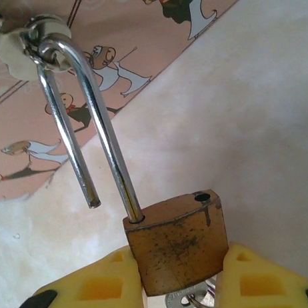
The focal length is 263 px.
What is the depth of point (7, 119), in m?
0.10
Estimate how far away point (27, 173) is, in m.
0.14
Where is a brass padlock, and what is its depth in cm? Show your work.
Location: (178, 247)
Endpoints: (134, 258), (225, 227)
Apparent size = √((225 − 134)² + (258 − 227)²) = 96 px
True size ≈ 3.0 cm
Distance = focal length × true size ÷ apparent size = 263 × 3.0 ÷ 96 = 8.2 cm
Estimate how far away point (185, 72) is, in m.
0.11
